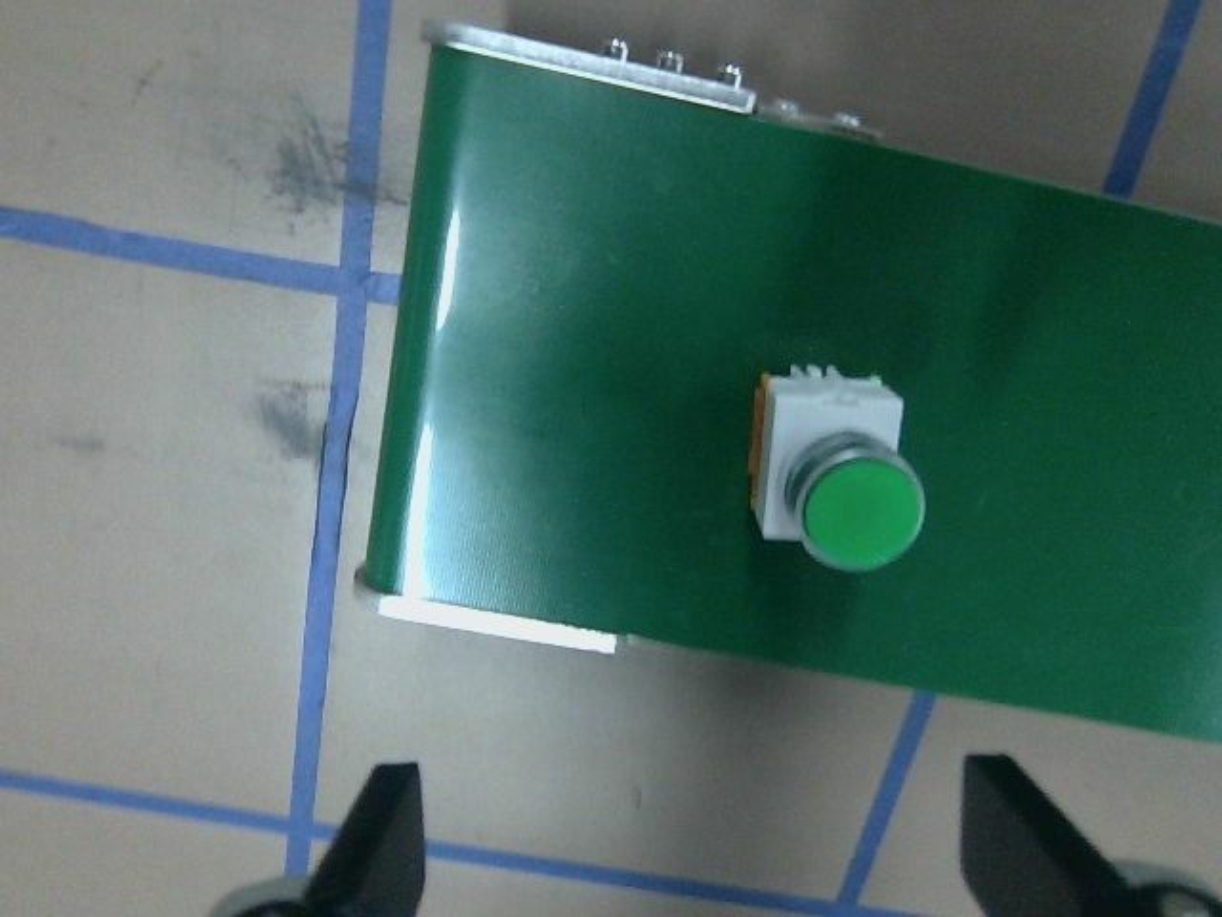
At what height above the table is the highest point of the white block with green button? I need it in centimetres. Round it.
11
